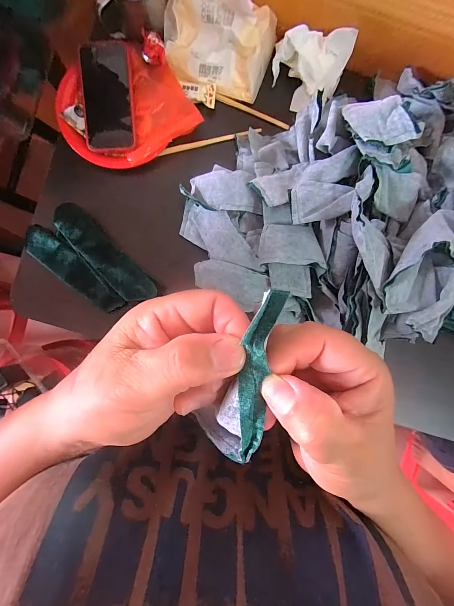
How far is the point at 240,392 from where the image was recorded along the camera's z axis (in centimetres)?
13.7

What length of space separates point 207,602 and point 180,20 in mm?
567

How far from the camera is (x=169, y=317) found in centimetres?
14.7

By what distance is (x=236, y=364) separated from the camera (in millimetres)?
134

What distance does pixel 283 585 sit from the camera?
0.146 metres

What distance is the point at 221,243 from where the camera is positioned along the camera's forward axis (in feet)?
1.246

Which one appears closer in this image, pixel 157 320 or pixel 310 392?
pixel 310 392

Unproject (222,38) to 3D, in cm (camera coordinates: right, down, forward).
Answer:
(-0.5, -33.8, 36.5)

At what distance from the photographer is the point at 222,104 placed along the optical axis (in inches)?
16.65

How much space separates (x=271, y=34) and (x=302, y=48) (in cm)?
4.6

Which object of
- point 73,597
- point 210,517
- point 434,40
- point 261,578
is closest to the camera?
point 73,597

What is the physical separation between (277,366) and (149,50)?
45.4 centimetres

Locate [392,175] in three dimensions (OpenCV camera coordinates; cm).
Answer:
(18.2, -14.0, 31.5)

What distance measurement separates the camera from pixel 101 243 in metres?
0.386

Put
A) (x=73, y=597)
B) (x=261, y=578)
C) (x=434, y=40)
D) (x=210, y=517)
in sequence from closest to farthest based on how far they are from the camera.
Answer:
(x=73, y=597)
(x=261, y=578)
(x=210, y=517)
(x=434, y=40)

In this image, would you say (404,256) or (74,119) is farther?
(74,119)

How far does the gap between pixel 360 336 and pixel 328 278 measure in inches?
3.32

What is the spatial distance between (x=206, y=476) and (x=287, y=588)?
69mm

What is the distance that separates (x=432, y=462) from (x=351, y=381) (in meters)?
1.202

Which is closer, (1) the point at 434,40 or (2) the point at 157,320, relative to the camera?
(2) the point at 157,320

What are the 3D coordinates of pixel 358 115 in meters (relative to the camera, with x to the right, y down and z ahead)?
(0.137, -0.196, 0.298)

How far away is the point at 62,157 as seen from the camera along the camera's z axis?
16.02 inches

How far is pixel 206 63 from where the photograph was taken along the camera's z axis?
385 mm
